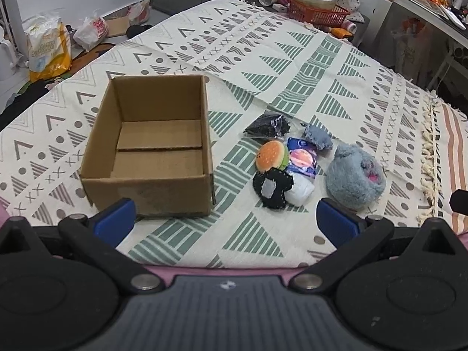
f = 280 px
If x runs from the photo's left edge rightward, is the burger toy's x minus the fluffy grey plush located at x=354, y=174's x negative?
a) no b) yes
b) yes
Does the fluffy grey plush located at x=354, y=174 fall inside the right half of the frame?
a) yes b) no
a) yes
